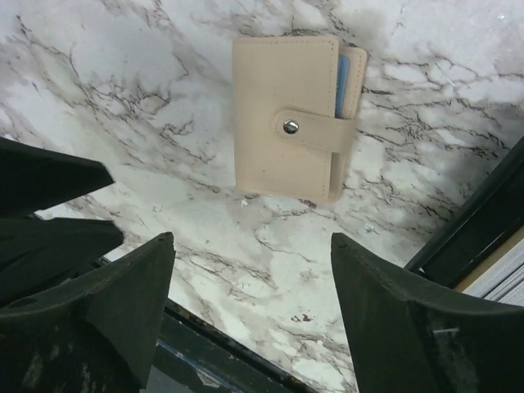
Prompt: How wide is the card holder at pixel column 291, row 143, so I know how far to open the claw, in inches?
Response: Just about 3.1 in.

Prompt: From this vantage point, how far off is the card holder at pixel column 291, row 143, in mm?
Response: I'd say 215 mm.

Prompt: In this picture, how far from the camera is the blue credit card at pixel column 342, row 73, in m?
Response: The blue credit card at pixel column 342, row 73 sits about 0.197 m away.

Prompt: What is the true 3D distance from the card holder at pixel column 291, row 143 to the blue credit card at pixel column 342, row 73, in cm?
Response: Approximately 5.3 cm.

